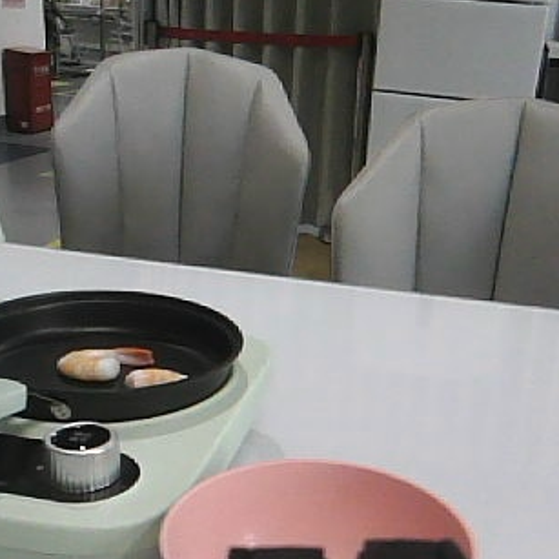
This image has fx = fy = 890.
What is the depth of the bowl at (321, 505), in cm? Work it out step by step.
True size ≈ 13.4 cm
Edge pixels: (163, 555), (455, 513)
Apparent size = √((455 - 163)² + (555 - 513)²) = 295 px
Depth = focal length · true size / apparent size = 890 · 13.4 / 295 = 40.4 cm
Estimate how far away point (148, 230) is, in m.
1.822
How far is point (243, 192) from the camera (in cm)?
178.7
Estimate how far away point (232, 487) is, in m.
0.419
